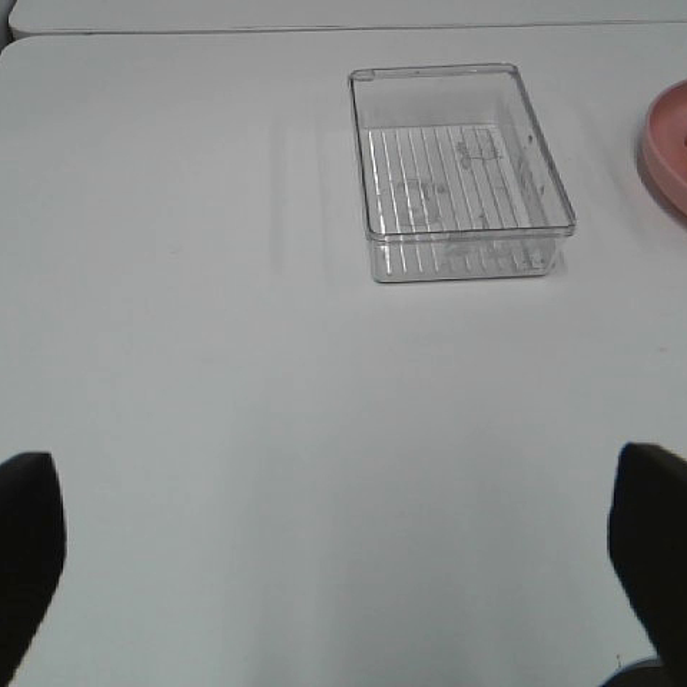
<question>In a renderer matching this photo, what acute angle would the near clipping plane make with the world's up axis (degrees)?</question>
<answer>52 degrees</answer>
